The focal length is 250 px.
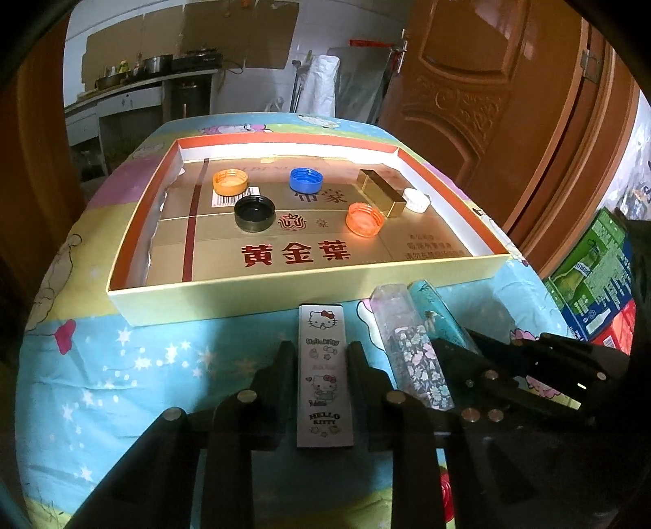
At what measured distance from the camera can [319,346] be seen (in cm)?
12.2

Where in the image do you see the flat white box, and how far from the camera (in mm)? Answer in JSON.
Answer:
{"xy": [323, 378], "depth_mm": 112}

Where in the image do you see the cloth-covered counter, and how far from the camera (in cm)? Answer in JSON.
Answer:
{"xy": [121, 366], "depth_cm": 9.6}

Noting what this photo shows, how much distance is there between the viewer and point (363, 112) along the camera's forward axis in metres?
1.23

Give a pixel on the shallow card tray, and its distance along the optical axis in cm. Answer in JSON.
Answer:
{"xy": [309, 291], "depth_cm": 13.2}

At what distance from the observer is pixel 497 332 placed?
16.1 cm

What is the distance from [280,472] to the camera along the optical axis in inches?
3.39

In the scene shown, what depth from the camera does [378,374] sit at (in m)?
0.09

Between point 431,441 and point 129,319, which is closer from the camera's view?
point 431,441

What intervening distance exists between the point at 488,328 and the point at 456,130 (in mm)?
720

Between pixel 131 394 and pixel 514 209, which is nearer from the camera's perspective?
pixel 131 394

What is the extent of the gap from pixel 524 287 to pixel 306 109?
148.0 centimetres

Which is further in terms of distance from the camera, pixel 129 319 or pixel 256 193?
pixel 256 193

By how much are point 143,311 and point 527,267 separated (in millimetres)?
392

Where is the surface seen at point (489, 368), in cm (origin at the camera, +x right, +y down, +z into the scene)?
(8.5, 4.3, 10.2)

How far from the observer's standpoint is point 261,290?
11.9cm

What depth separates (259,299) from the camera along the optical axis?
12.5cm

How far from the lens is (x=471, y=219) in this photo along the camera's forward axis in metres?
0.22

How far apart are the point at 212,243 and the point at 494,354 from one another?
0.637 feet

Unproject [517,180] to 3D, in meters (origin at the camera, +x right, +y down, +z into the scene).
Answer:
(0.476, -0.253, 0.431)
